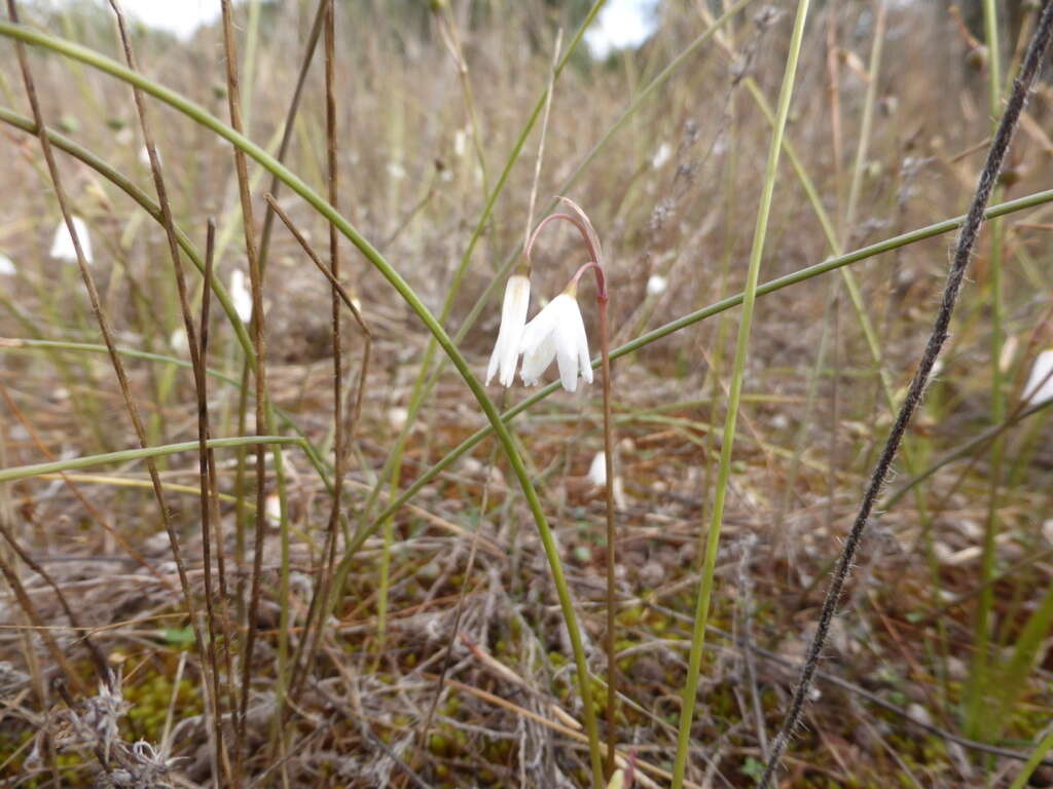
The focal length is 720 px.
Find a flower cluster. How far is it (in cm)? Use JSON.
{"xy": [547, 322], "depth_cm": 8.0}
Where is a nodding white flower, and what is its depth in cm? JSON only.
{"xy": [510, 331], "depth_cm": 7.9}
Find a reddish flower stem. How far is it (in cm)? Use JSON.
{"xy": [609, 441], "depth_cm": 7.4}
